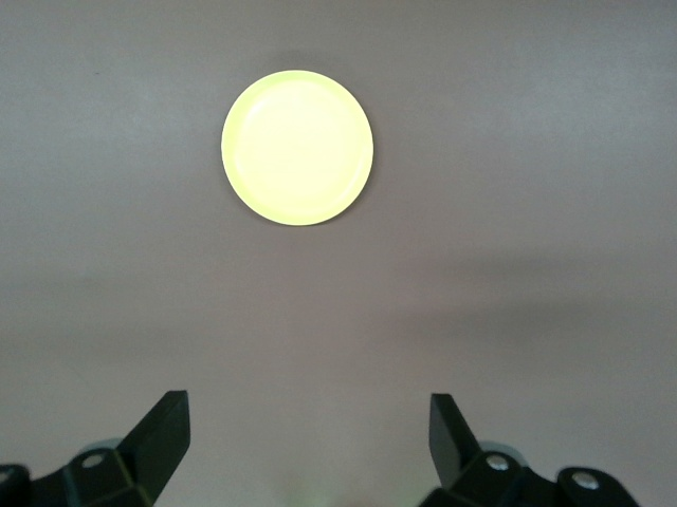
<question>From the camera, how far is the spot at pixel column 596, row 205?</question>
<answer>It's 532 millimeters away.</answer>
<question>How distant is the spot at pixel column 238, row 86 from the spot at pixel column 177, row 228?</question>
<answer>It comes to 197 millimeters.</answer>
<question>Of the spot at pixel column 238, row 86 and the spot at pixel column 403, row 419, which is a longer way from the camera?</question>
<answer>The spot at pixel column 403, row 419, I'd say.</answer>
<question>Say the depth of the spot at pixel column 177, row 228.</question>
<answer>Maybe 534 millimeters.</answer>
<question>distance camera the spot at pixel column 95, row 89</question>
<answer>The depth is 498 millimeters.</answer>
